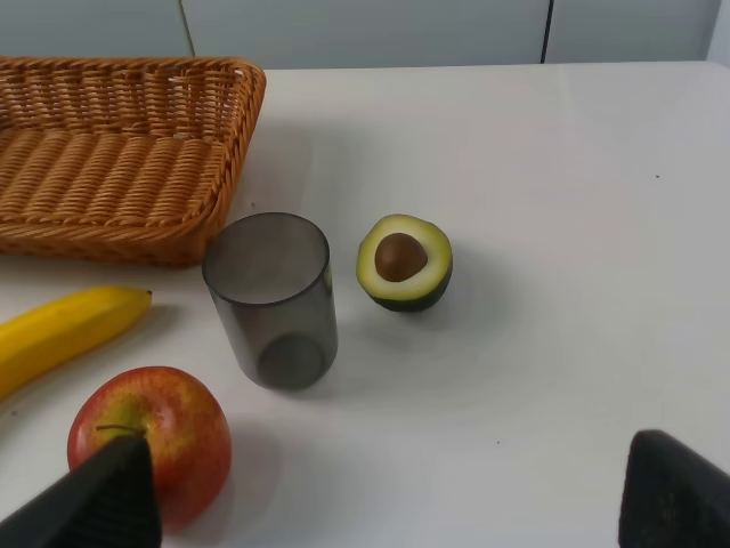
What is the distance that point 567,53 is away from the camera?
0.76 metres

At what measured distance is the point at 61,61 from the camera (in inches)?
23.40

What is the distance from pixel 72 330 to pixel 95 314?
0.054ft

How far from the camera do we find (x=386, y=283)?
1.444ft

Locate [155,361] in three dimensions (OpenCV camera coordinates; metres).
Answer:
(-0.134, 0.053, 0.448)

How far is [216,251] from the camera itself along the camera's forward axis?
376mm

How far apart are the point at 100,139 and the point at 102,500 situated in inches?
21.92

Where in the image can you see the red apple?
(154,438)

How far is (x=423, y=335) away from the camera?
451 millimetres

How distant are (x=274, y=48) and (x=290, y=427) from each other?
0.52 metres

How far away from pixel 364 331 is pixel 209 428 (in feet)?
0.46

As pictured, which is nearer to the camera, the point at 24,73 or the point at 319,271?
the point at 319,271

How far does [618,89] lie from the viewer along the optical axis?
2.027ft

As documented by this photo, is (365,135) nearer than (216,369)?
No

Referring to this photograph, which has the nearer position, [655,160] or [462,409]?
[462,409]

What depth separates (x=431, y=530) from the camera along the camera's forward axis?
367 millimetres

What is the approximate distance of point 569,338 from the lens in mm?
444

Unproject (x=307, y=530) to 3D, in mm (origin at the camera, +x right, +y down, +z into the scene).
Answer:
(-30, 135, 370)
